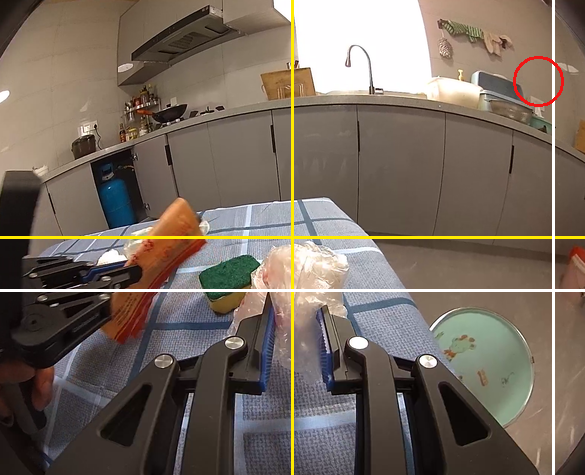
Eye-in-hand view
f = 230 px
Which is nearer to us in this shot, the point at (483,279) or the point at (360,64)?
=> The point at (483,279)
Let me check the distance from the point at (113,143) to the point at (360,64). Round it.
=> 227 centimeters
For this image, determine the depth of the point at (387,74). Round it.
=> 118 centimeters
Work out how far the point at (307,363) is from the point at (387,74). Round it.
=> 170 centimeters
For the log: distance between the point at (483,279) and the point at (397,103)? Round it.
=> 94 centimeters
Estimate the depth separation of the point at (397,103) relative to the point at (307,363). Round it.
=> 72 centimeters
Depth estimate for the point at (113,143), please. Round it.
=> 164 centimeters
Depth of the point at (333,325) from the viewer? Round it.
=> 9 centimeters
